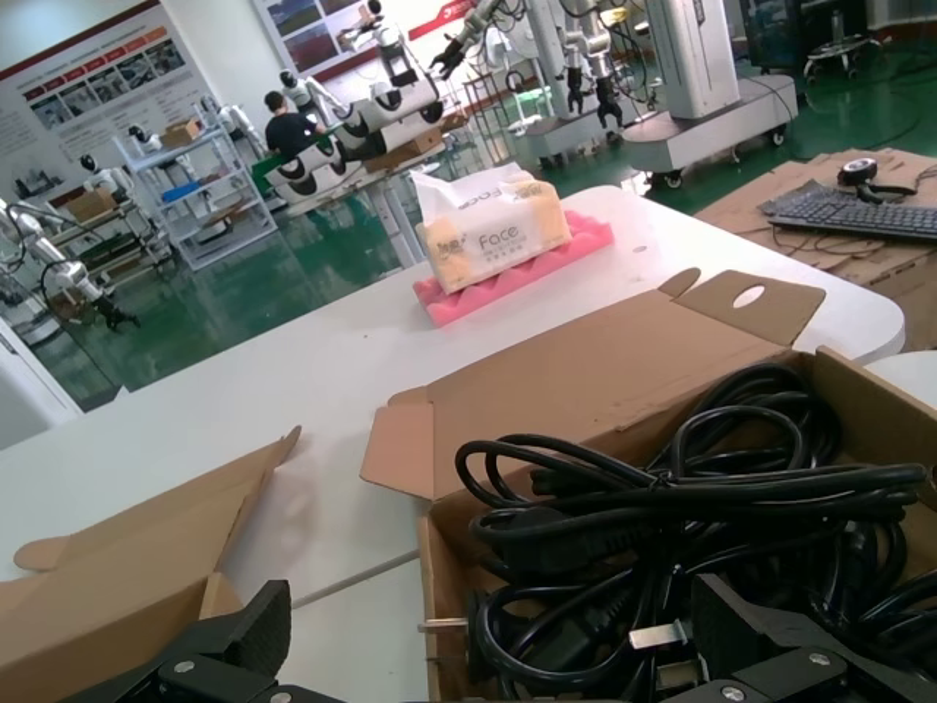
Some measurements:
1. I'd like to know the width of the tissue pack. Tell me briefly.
Something like 15.3 cm.
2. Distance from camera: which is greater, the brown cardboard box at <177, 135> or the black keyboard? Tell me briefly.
The brown cardboard box, by depth.
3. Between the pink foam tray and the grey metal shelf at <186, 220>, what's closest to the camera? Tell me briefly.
Looks like the pink foam tray.
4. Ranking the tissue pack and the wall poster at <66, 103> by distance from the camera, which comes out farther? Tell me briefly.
The wall poster is the farther one.
